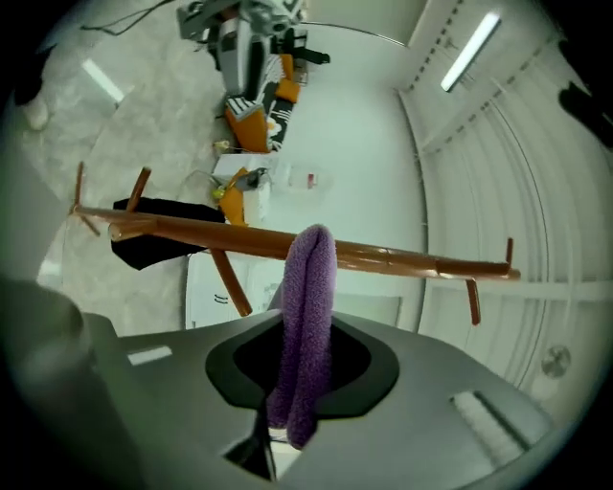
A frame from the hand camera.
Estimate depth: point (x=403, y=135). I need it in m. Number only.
1.78
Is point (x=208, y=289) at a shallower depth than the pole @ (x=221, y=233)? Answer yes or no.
No.
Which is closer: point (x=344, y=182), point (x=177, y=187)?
point (x=177, y=187)
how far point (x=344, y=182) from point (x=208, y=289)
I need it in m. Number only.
1.78
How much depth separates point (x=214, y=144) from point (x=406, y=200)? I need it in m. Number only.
0.46
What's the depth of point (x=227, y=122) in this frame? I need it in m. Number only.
1.25
